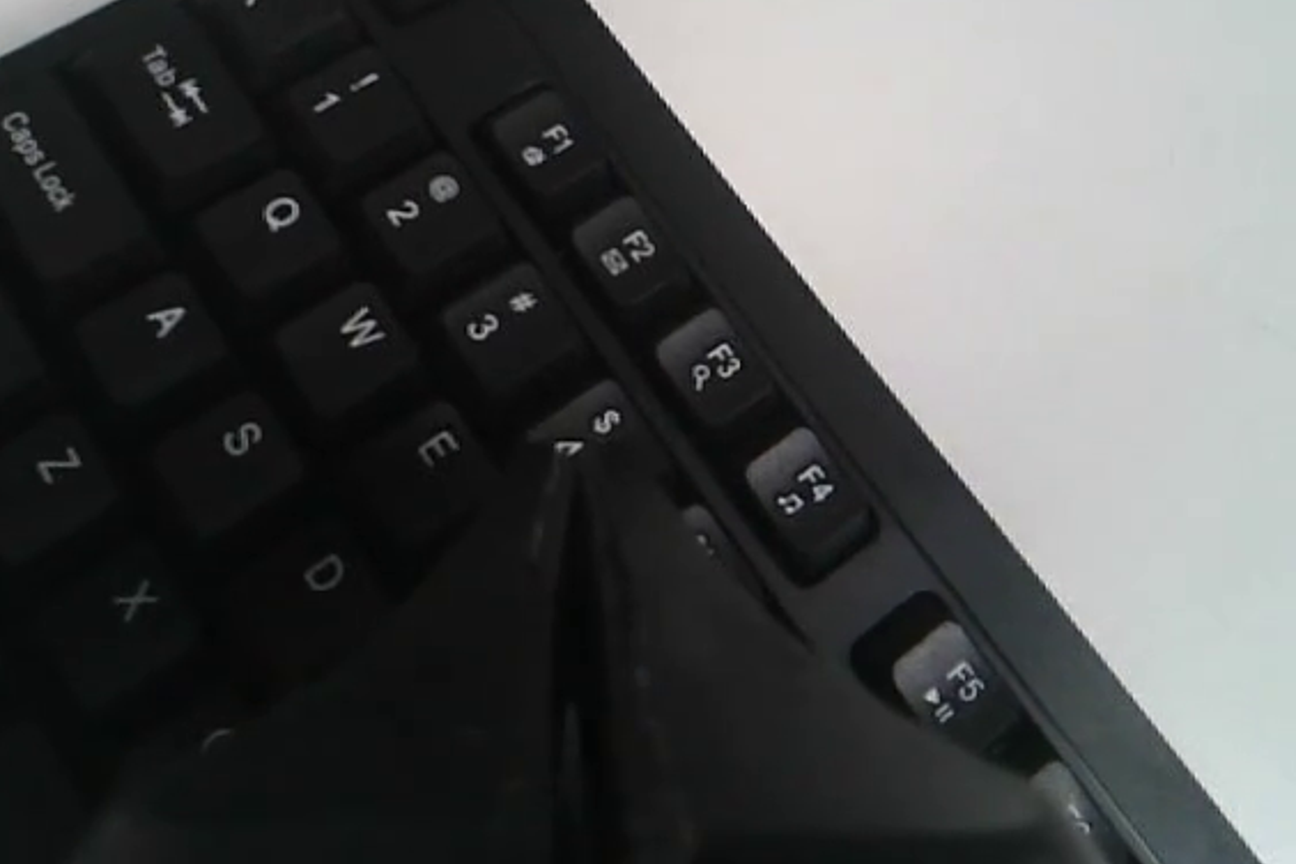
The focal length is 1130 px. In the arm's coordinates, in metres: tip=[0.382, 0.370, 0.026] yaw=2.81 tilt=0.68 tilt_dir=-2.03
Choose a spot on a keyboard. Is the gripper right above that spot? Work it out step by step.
Keyboard: pixel (210, 290)
Going straight down, the gripper lands at: (550, 593)
Offset right in the image ≈ -0.045 m
Offset up in the image ≈ 0.036 m
Image right, in the arm's axes = (cos(yaw), sin(yaw)) = (cos(2.81), sin(2.81)) = (-0.946, 0.326)
Image up, in the arm's axes = (-sin(yaw), cos(yaw)) = (-0.326, -0.946)
Move = offset right × image right + offset up × image up = -0.045 × (-0.946, 0.326) + 0.036 × (-0.326, -0.946) = (0.031, -0.049) m
Goal = tip + move = (0.382, 0.370) + (0.031, -0.049) = (0.413, 0.321) m
Distance to move = √(0.031² + (-0.049)²) = 0.058 m
Lined up (within 0.02 m)? 0.058 ≥ 0.02, so no
